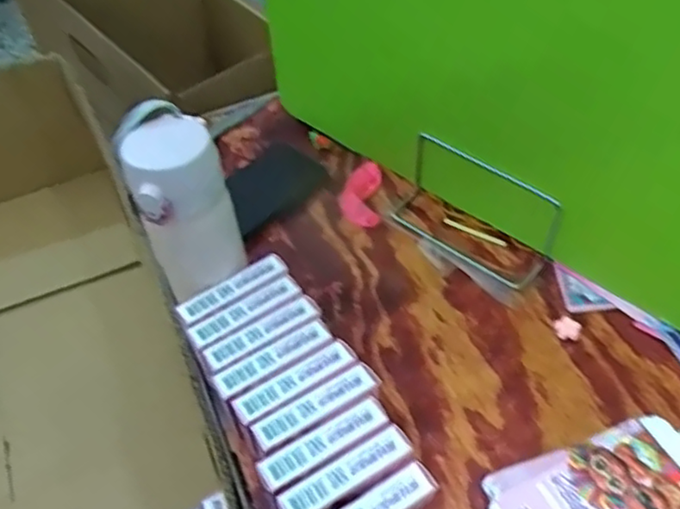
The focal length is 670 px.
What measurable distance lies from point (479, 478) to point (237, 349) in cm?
20.1

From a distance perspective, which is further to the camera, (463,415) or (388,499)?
(463,415)

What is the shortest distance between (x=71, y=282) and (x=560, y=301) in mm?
624

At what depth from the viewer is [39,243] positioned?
982 mm

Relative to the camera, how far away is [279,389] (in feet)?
1.545

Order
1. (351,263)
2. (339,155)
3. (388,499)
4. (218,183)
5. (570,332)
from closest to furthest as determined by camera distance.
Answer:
(388,499) → (218,183) → (570,332) → (351,263) → (339,155)

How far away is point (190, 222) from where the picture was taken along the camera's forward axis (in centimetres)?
48.5

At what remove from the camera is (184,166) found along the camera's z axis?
0.460m

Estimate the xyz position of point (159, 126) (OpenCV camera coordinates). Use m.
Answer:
(-0.130, -0.093, 0.482)

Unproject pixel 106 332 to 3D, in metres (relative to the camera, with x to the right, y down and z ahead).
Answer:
(-0.315, 0.105, 0.889)

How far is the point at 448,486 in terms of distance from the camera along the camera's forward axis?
0.481m

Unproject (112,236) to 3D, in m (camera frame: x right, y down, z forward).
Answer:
(-0.306, -0.024, 0.890)

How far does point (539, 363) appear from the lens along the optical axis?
1.786 ft

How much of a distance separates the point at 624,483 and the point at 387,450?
0.151 metres

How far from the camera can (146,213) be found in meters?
0.458

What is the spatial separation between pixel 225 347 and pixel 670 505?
1.030 feet

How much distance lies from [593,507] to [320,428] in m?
0.181

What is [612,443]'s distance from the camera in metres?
0.445

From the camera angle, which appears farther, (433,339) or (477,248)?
(477,248)

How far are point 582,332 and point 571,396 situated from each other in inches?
2.44

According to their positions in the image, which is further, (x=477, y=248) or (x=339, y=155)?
(x=339, y=155)

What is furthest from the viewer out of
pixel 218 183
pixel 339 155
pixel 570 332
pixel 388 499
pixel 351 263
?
pixel 339 155

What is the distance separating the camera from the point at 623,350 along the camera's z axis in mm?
549
